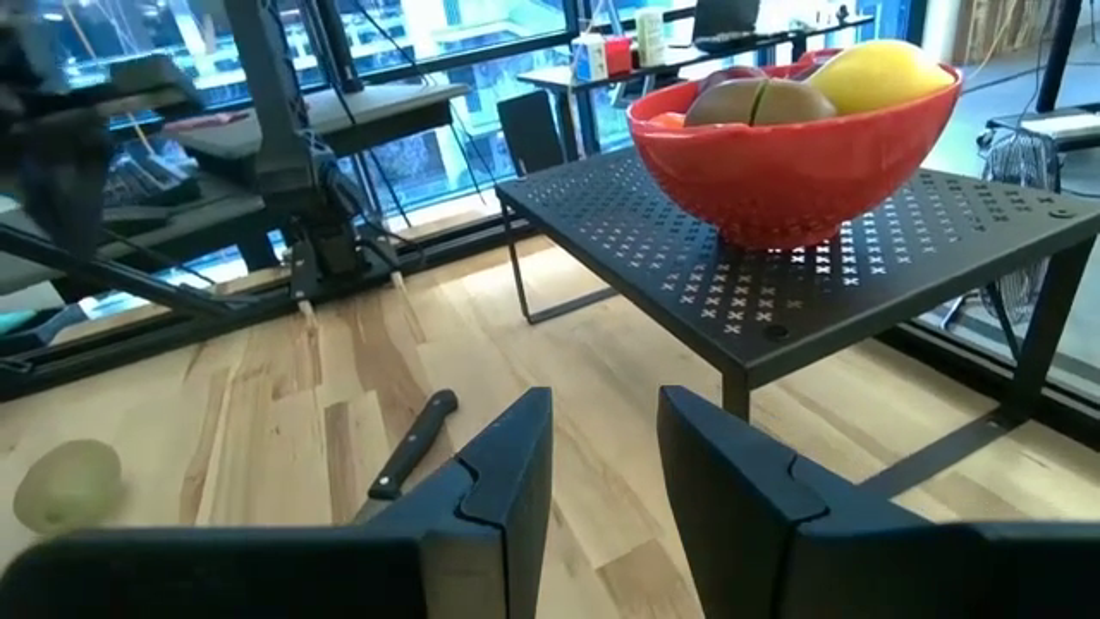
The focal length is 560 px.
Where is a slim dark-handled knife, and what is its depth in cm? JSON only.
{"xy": [415, 446], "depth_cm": 39.0}
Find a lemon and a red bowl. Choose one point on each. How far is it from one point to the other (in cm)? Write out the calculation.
Lemon: at (880, 74), depth: about 23.7 cm
Red bowl: at (774, 181), depth: about 23.0 cm
Offset across the image: about 6.8 cm
Depth offset = 23.7 - 23.0 = 0.7 cm
Straight-line distance = sqrt(offset across the image^2 + depth offset^2) = sqrt(6.8^2 + 0.7^2) = 6.8 cm
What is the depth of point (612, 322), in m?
0.51
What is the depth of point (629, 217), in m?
0.35
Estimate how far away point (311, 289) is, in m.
0.63
